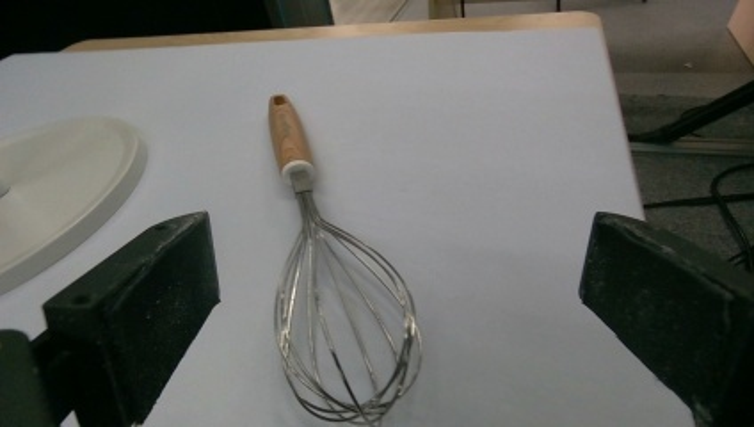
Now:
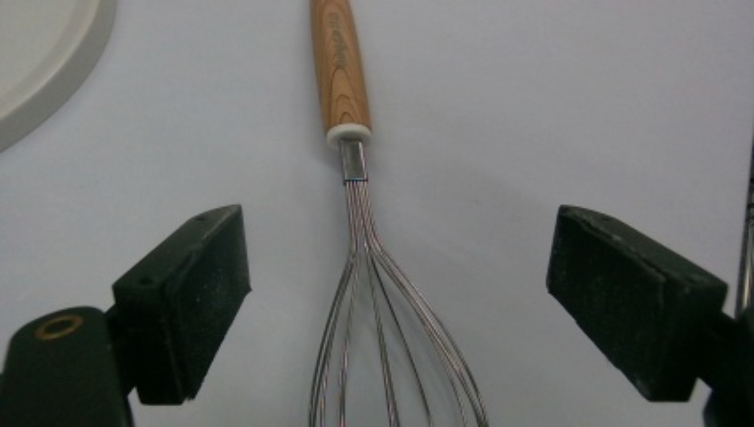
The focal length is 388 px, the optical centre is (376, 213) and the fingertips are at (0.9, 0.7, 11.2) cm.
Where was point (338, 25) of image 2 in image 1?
[285, 118]
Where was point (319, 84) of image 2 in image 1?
[274, 151]
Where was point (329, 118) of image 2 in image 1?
[281, 163]
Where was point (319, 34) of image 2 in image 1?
[273, 127]
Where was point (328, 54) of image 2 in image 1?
[278, 133]
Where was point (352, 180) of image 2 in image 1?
[301, 192]
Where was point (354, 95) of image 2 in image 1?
[296, 147]
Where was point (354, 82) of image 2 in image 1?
[297, 141]
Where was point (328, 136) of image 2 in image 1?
[282, 176]
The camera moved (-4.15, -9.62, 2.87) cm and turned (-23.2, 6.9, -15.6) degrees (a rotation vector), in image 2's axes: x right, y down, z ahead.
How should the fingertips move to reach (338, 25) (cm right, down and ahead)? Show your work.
In image 1: (285, 118)
Lens distortion: small
With the camera's turn undone = (285, 118) rotated by (23.2, -6.9, 15.6) degrees = (269, -123)
Shift in y = -123 − 25 = -148 px
Pixels from centre = -123 − 213 = -336 px
Depth = (focal length × move down − pixels from centre × move ahead) ÷ shift = (388 × (-9.62) − (-336) × 2.87) ÷ (-148) = (-3732.56 − (-964.32)) ÷ (-148) = -2768.24 ÷ (-148) = 18.7 cm
Right of the camera = (x − centre x) × depth ÷ focal length = (338 − 376) × 18.7 ÷ 388 = -1.8 cm
Down from the camera = (y − centre y) × depth ÷ focal length = (25 − 213) × 18.7 ÷ 388 = -9.1 cm
Offset = (right, down, depth) − fingertips = (-1.8, -9.1, 18.7) − (0.9, 0.7, 11.2) = (-2.7, -9.8, 7.5) cm
Between the fingers? no
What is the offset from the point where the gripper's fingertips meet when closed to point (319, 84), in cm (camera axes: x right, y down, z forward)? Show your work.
In image 1: (274, 151)
Lens distortion: small
With the camera's turn undone = (274, 151) rotated by (23.2, -6.9, 15.6) degrees = (248, -79)
Shift in y = -79 − 84 = -163 px
Pixels from centre = -79 − 213 = -292 px
Depth = (focal length × move down − pixels from centre × move ahead) ÷ shift = (388 × (-9.62) − (-292) × 2.87) ÷ (-163) = (-3732.56 − (-838.04)) ÷ (-163) = -2894.52 ÷ (-163) = 17.8 cm
Right of the camera = (x − centre x) × depth ÷ focal length = (319 − 376) × 17.8 ÷ 388 = -2.6 cm
Down from the camera = (y − centre y) × depth ÷ focal length = (84 − 213) × 17.8 ÷ 388 = -5.9 cm
Offset = (right, down, depth) − fingertips = (-2.6, -5.9, 17.8) − (0.9, 0.7, 11.2) = (-3.5, -6.6, 6.6) cm
Between the fingers? no
